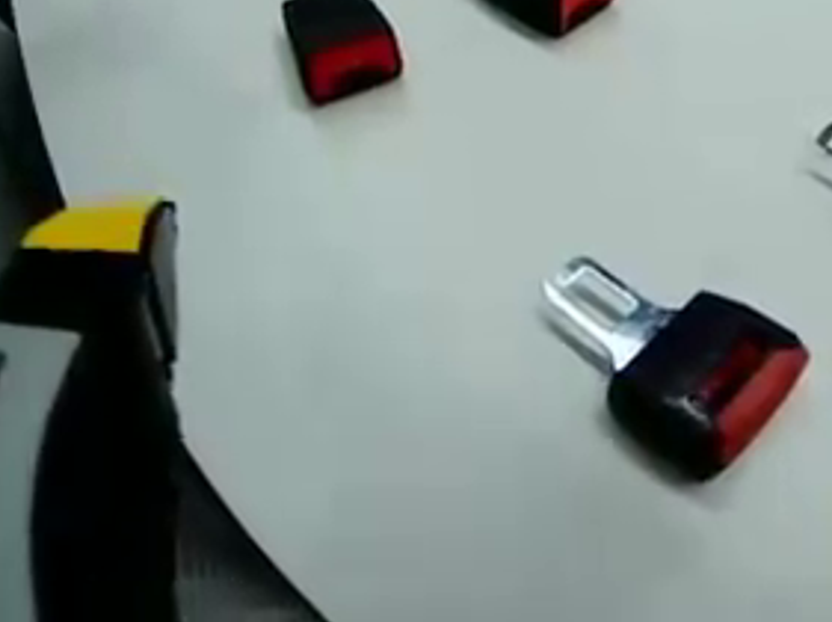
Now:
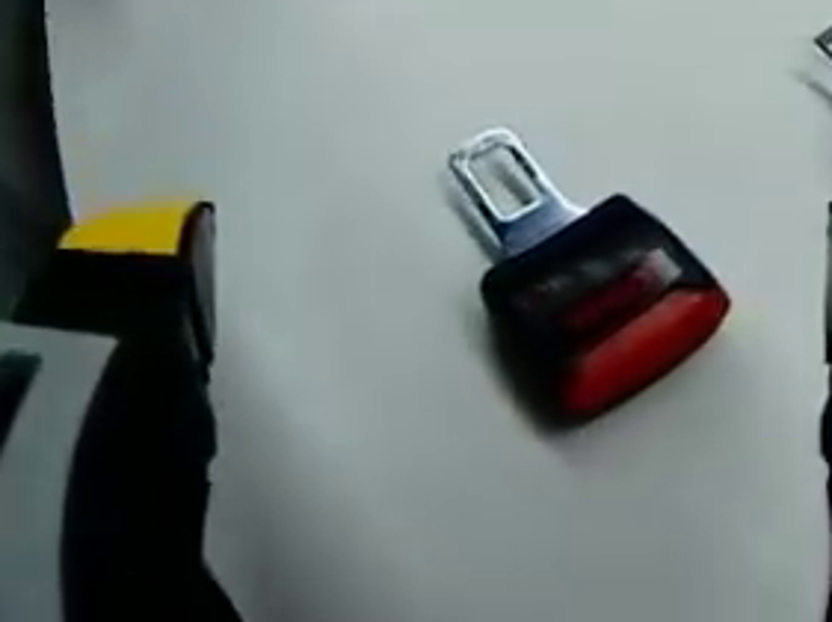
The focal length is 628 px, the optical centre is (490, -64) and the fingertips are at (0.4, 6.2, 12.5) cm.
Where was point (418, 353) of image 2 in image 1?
[554, 460]
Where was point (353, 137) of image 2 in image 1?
[437, 283]
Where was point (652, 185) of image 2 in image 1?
[716, 278]
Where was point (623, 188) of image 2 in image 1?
[703, 286]
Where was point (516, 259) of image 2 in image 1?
[636, 357]
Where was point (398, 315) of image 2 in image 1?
[528, 429]
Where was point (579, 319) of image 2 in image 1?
[704, 391]
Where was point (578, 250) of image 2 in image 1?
[685, 339]
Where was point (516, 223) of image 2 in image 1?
[619, 331]
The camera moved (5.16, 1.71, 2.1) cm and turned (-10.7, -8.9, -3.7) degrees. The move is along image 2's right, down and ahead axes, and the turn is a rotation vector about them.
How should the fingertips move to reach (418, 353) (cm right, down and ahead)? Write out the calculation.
Match in image 1: (554, 460)
Lens distortion: too large to triangulate
Depth ≈ 14.0 cm
Right of the camera ≈ -1.9 cm
Down from the camera ≈ 11.1 cm
Offset = (right, down, depth) - fingertips = (-1.9, 11.1, 14.0) - (0.4, 6.2, 12.5) = (-2.3, 4.9, 1.5) cm
Would closing now pinch that exact spot? no
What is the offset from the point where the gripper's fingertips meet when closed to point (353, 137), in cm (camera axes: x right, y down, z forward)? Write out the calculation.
Match in image 1: (437, 283)
Lens distortion: noticeable, but triangulation still works here
Without the rotation = (437, 283) rotated by (10.7, 8.9, 3.7) degrees = (518, 141)
Parallax in x = 518 - 353 = 165 px
Pixels from centre = 518 - 490 = 28 px
Depth = (focal length × move right - pixels from centre × move ahead) / parallax = (628 × 5.16 - 28 × 2.1) / 165 = (3240.48 - 58.8) / 165 = 3181.68 / 165 = 19.3 cm
Right of the camera ≈ -4.4 cm
Down from the camera ≈ 6.5 cm
Offset = (right, down, depth) - fingertips = (-4.4, 6.5, 19.3) - (0.4, 6.2, 12.5) = (-4.8, 0.3, 6.8) cm
Would closing now pinch that exact spot? no
